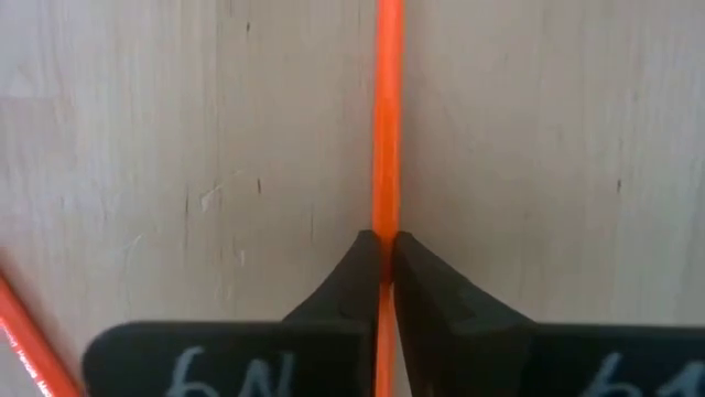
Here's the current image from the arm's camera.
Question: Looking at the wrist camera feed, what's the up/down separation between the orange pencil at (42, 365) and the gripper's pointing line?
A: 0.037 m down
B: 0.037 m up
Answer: A

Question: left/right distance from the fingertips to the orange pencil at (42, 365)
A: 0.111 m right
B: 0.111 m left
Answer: B

